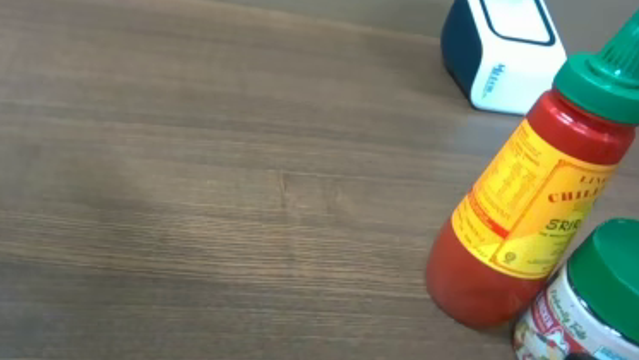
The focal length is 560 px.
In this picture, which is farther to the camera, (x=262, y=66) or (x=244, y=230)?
(x=262, y=66)

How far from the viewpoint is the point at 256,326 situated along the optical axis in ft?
0.951

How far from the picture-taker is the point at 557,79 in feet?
0.862

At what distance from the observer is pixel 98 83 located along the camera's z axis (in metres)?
0.420

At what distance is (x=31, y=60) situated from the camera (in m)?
0.421

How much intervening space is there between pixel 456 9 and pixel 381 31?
0.086 m

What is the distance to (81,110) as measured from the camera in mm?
390

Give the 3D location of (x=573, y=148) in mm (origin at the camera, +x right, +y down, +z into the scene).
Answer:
(112, -14, 260)

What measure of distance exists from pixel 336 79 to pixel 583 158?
0.289m

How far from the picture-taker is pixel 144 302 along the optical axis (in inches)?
11.11

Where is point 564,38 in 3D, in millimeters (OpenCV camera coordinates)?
(287, -167, 688)

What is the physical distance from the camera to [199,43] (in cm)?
50.7

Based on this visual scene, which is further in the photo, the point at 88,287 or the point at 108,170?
the point at 108,170

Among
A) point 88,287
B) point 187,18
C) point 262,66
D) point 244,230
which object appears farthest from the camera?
point 187,18

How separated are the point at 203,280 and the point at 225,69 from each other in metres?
0.236

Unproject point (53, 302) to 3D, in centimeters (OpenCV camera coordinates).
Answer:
(-13.4, 6.2, 26.7)

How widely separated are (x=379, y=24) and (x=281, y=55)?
160 mm

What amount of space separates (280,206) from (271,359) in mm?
115

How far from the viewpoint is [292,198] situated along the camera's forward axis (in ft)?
1.236

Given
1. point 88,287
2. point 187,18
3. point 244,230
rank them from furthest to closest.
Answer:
1. point 187,18
2. point 244,230
3. point 88,287

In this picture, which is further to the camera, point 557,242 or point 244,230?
point 244,230

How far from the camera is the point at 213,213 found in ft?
1.133

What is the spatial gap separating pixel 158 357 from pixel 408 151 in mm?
268
